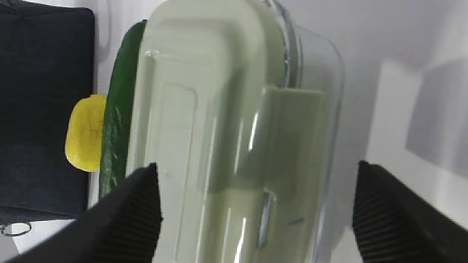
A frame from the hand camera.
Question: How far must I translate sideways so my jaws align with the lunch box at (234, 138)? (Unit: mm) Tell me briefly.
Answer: It's 7 mm to the left.

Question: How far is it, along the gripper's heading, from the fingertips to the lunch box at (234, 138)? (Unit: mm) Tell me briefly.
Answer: 17 mm along the approach axis.

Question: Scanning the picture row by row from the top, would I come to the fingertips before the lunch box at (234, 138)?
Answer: No.

